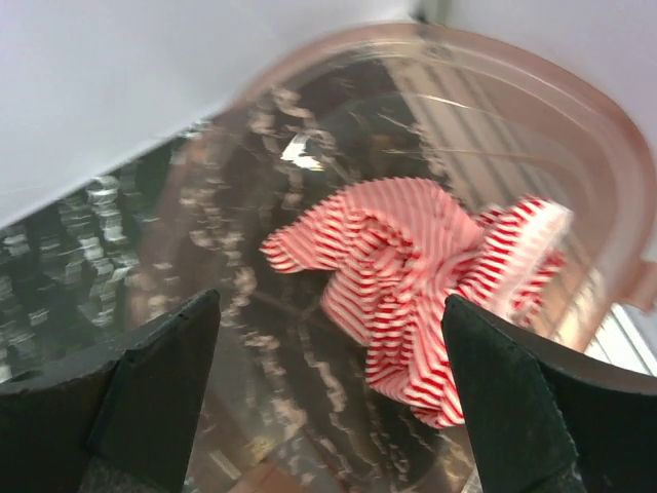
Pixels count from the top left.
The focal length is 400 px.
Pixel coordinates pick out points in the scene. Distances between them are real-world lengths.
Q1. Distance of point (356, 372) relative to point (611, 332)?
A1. 245 millimetres

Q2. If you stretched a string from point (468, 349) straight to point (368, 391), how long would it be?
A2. 301 millimetres

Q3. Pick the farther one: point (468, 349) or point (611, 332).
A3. Point (611, 332)

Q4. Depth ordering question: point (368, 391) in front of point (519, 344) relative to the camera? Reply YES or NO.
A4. NO

